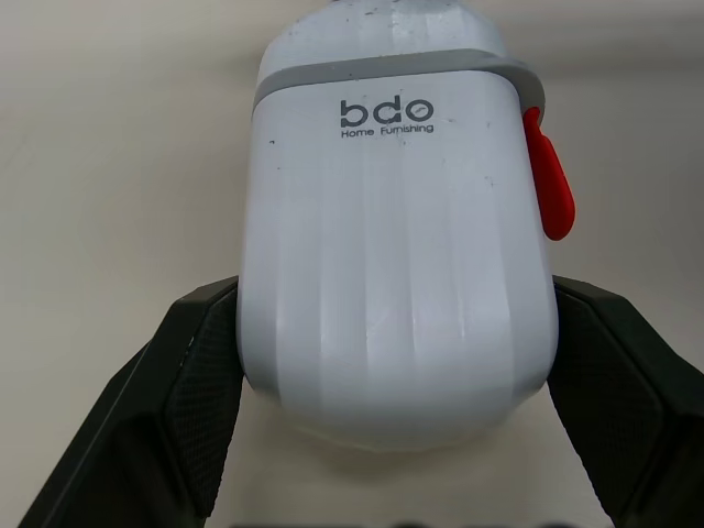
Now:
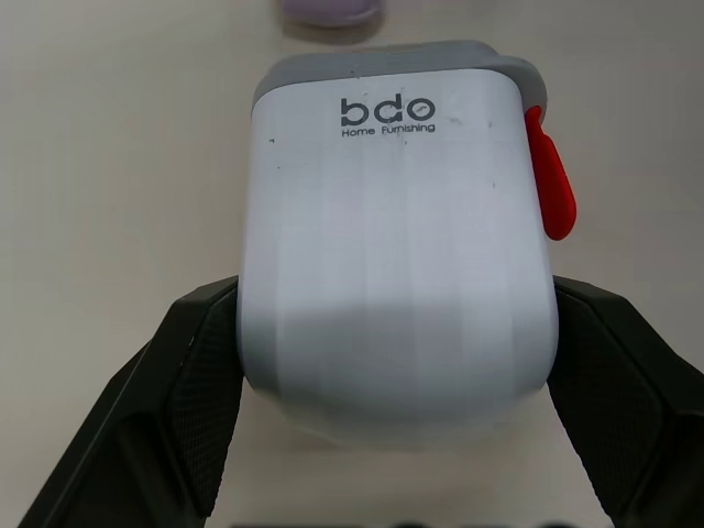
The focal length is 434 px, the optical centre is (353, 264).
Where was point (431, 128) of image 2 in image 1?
moved
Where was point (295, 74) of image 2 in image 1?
moved
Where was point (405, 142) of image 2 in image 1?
moved
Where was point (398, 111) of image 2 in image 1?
moved
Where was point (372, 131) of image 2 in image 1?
moved
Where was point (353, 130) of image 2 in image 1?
moved
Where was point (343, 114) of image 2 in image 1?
moved
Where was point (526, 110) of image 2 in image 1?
on the gripper
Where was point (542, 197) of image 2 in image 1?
on the gripper
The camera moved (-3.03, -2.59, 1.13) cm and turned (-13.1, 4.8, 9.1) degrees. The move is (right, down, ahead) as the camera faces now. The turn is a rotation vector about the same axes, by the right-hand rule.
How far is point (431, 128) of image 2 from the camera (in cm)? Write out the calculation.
Match in image 1: it moved, so can't triangulate
Estimated depth ≈ 8.9 cm
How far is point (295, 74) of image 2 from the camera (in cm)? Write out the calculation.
Match in image 1: it moved, so can't triangulate
Estimated depth ≈ 10.0 cm
